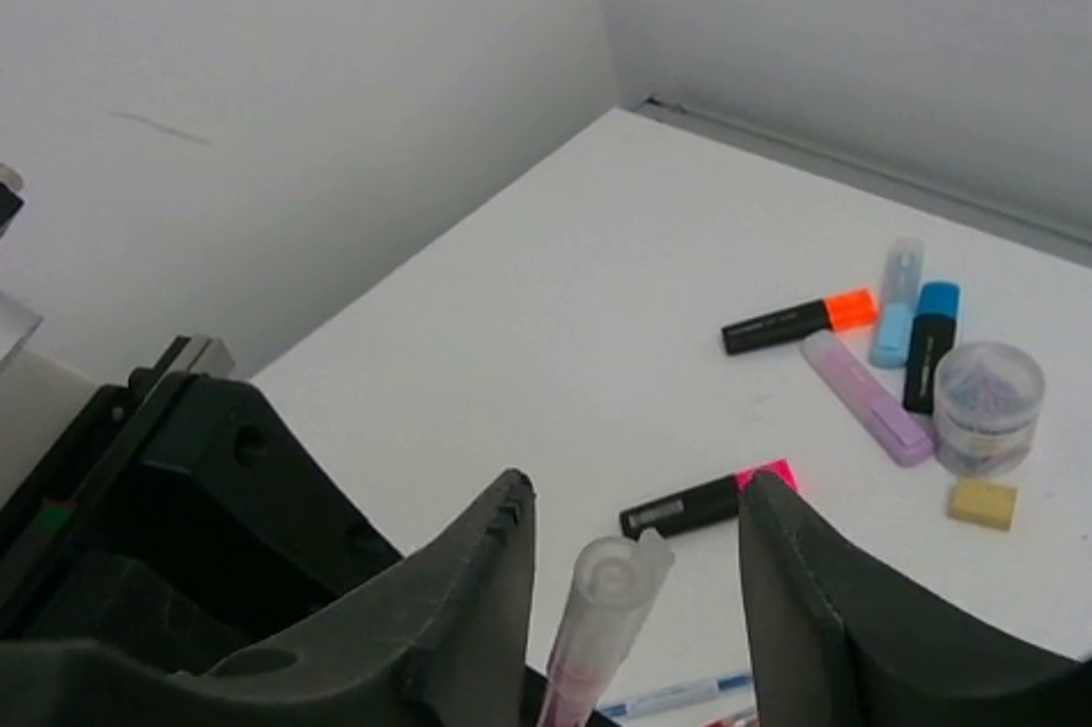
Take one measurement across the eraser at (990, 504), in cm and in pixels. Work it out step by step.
True size ≈ 3.3 cm
Opposite edges: (950, 496), (1013, 509)
Size in pixels = sqrt((1013 - 950)^2 + (509 - 496)^2) = 64 px
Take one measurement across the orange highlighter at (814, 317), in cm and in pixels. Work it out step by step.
True size ≈ 10.6 cm
Opposite edges: (724, 338), (876, 304)
Size in pixels = sqrt((876 - 724)^2 + (338 - 304)^2) = 156 px
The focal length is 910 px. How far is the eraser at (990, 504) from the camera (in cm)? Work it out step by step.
Depth = focal length * true size / size in pixels = 910 * 3.3 / 64 = 46.9 cm
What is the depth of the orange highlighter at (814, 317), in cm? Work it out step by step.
Depth = focal length * true size / size in pixels = 910 * 10.6 / 156 = 61.8 cm
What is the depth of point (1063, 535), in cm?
48.6
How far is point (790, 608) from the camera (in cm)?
9.4
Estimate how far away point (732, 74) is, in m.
0.86
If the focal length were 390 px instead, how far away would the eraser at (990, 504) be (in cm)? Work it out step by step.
Depth = focal length * true size / size in pixels = 390 * 3.3 / 64 = 20.1 cm
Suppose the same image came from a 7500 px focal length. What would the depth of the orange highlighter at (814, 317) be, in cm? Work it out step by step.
Depth = focal length * true size / size in pixels = 7500 * 10.6 / 156 = 509.6 cm
